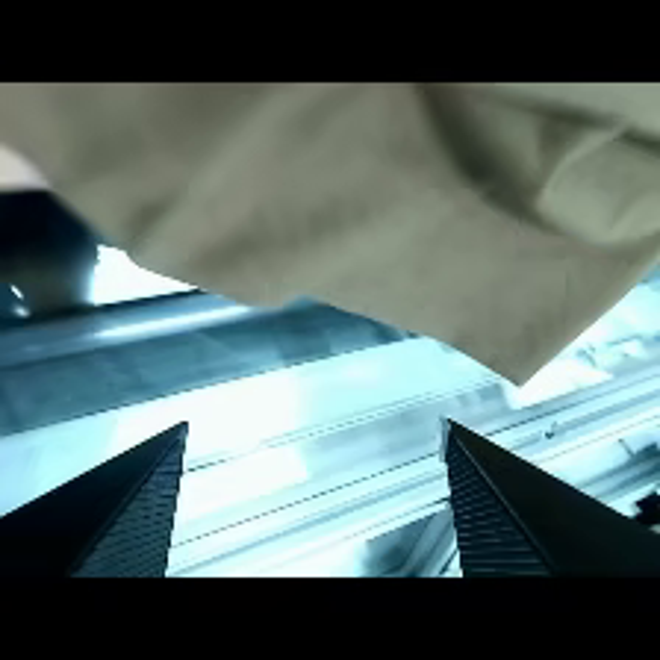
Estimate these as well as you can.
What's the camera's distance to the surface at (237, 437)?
246 mm
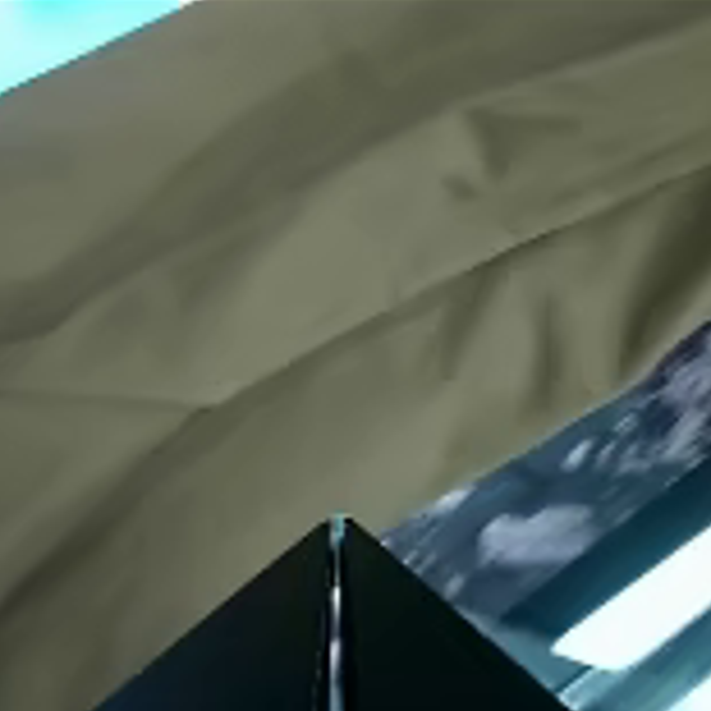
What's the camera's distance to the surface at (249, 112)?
312 mm
